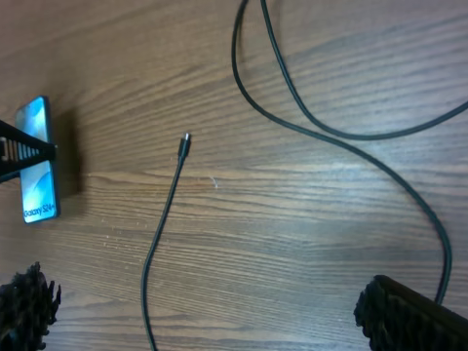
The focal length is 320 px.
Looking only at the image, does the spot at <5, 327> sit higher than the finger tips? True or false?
false

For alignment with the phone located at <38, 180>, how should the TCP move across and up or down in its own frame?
left: 22.7 centimetres; down: 10.3 centimetres

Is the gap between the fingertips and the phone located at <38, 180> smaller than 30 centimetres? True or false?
false

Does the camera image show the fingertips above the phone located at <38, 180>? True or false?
false

